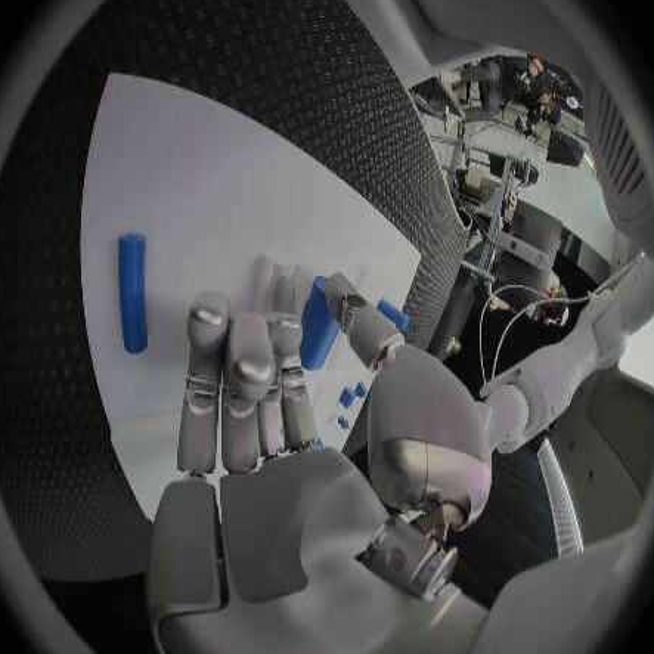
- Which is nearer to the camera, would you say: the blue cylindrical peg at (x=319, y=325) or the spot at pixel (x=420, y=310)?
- The blue cylindrical peg at (x=319, y=325)
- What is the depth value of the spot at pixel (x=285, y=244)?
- 138 millimetres
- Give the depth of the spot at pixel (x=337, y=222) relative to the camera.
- 163 millimetres
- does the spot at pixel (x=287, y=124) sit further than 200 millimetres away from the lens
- No
